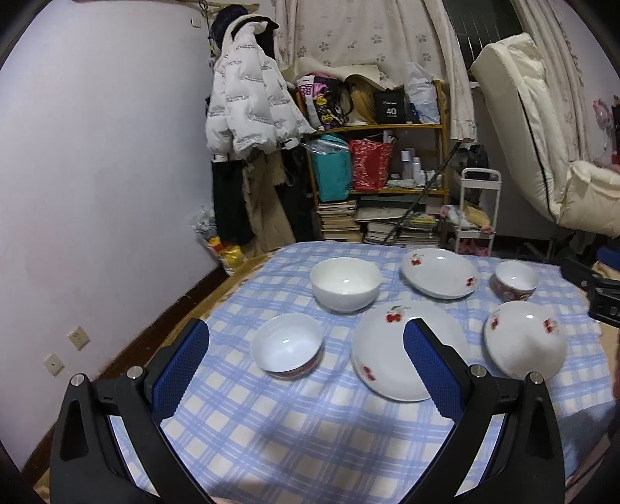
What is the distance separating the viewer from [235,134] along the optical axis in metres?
0.79

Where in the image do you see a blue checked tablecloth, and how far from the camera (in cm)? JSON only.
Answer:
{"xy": [310, 434], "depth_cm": 24.6}

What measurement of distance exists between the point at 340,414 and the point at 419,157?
1293 millimetres

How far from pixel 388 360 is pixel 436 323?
114mm

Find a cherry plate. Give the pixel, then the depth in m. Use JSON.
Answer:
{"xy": [388, 349], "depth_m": 0.347}

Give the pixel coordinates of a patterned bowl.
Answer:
[515, 279]

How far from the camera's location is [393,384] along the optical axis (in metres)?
0.29

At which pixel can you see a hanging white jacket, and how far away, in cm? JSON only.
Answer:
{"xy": [248, 101], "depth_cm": 78.3}

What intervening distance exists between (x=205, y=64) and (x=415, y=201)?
1.47m

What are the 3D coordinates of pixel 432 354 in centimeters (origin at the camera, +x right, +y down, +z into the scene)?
(4.8, 4.0, 7.7)

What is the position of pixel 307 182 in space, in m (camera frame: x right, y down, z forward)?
(0.002, -0.381, 1.277)

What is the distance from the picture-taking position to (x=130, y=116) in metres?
0.76

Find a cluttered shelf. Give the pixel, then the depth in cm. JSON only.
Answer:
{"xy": [381, 191], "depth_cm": 111.3}

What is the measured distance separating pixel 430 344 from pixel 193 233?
1323 millimetres

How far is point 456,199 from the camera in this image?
40.39 inches

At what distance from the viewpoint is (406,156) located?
105.7 cm

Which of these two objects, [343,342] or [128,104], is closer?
[343,342]

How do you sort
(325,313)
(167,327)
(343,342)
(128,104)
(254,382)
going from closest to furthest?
(254,382) < (343,342) < (325,313) < (128,104) < (167,327)

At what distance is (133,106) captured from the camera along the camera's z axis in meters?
0.76

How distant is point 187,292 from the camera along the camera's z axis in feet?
4.01

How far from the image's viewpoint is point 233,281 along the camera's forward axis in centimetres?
68.8

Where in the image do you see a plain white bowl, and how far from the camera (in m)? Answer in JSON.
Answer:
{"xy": [345, 283], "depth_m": 0.494}

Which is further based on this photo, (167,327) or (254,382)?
(167,327)
